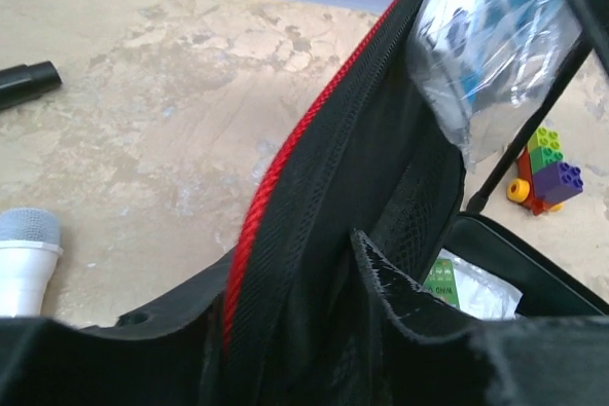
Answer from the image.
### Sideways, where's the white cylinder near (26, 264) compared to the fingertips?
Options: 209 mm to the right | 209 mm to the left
209 mm to the left

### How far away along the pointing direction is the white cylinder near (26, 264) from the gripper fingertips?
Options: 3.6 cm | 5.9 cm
5.9 cm

